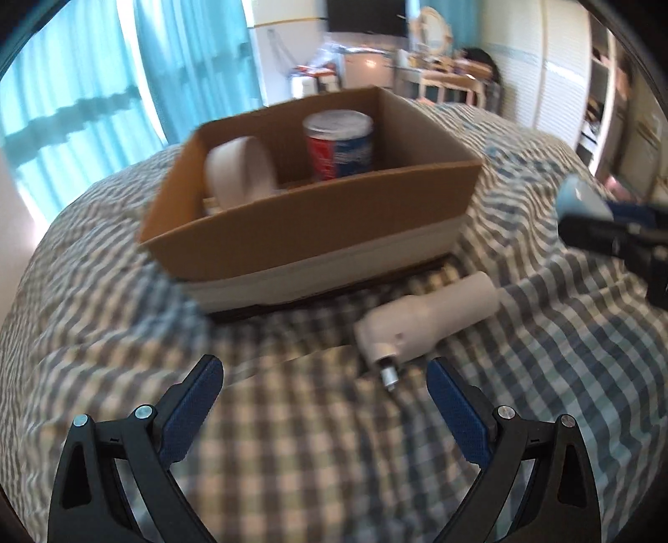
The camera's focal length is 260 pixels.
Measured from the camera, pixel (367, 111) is 0.24 m away.
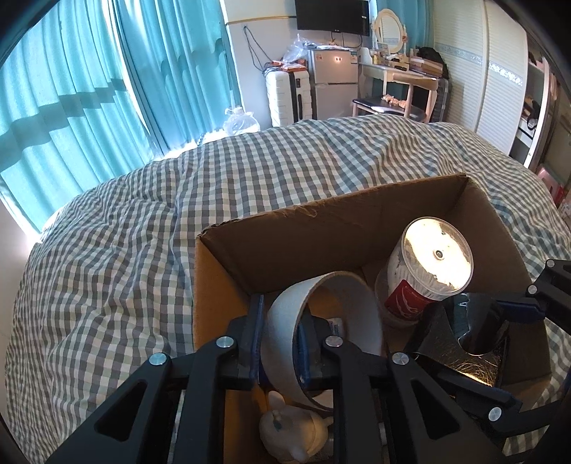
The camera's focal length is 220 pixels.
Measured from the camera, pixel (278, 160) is 0.33 m away.
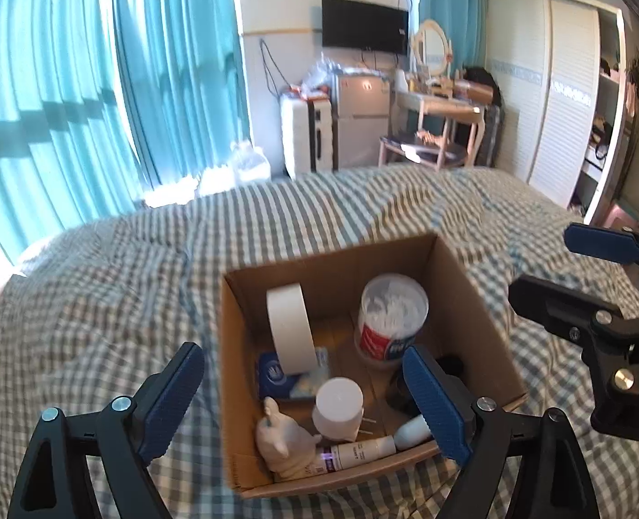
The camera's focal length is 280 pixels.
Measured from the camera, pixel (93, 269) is 0.34 m away.
